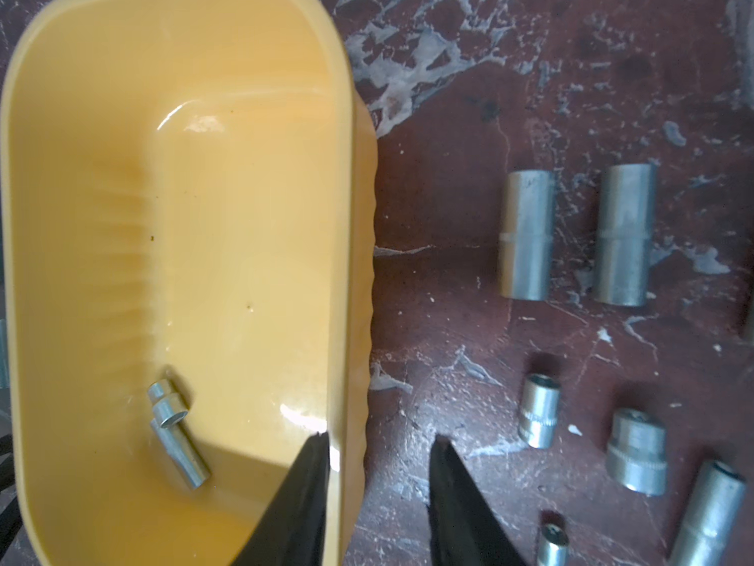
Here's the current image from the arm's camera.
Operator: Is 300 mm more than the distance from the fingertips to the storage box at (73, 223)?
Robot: yes
